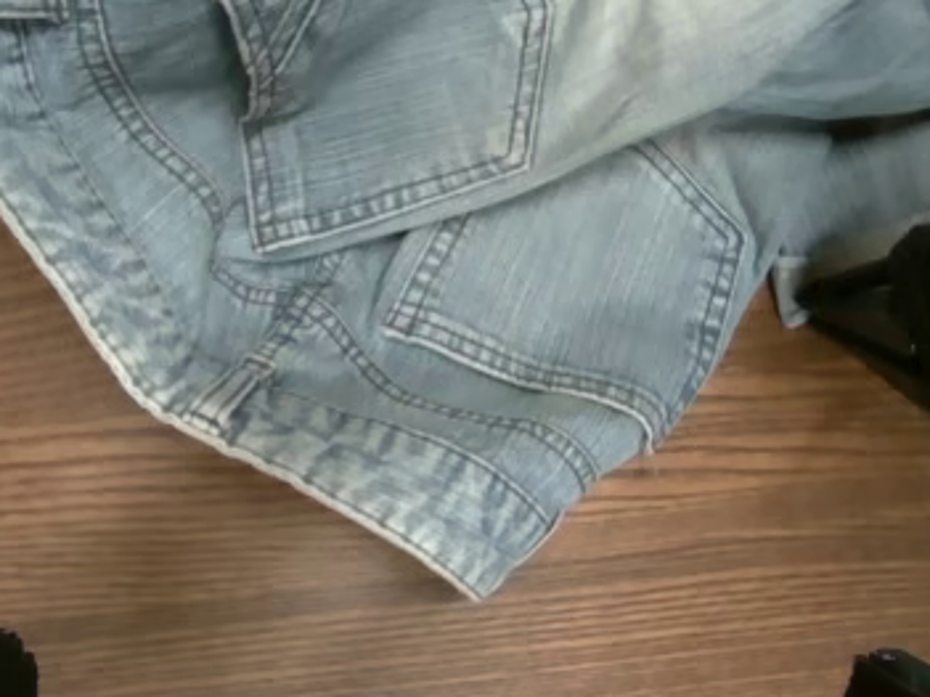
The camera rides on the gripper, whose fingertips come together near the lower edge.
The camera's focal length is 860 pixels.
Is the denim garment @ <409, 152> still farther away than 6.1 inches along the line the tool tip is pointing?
Yes.
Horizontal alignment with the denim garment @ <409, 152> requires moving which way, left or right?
left
